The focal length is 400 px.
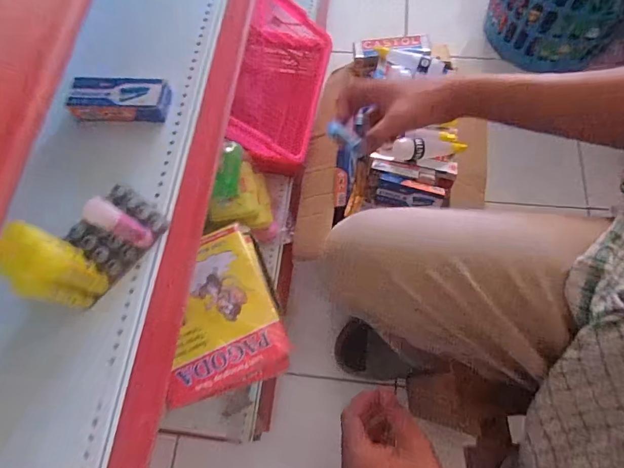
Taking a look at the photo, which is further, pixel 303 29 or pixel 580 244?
pixel 303 29

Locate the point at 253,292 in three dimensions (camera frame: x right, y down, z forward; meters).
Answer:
(-0.088, 0.088, 0.607)

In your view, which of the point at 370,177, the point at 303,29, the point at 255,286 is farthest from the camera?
the point at 303,29

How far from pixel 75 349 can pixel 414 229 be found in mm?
356

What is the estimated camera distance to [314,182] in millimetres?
743

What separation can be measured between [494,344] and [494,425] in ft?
0.421

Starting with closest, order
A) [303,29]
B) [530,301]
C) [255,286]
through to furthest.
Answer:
[530,301] < [255,286] < [303,29]

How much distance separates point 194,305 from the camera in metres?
0.595

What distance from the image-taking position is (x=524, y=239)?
1.088 feet

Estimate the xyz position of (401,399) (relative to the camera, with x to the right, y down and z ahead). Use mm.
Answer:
(172, 317, 771)

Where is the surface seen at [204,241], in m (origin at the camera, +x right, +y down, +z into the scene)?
(-0.171, 0.013, 0.640)

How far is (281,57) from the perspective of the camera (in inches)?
33.48

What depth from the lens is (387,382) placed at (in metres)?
0.788

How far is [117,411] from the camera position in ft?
1.130

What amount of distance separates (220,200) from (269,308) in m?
0.204

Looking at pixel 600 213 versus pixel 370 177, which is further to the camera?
pixel 600 213

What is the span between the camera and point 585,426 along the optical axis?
0.291m

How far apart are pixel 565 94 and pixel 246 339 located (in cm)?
47.4

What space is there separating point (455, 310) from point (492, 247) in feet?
0.200

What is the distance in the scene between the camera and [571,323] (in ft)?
0.998

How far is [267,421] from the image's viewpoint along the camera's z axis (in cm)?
68.3

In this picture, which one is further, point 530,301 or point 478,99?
point 478,99

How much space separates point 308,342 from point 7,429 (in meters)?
0.526
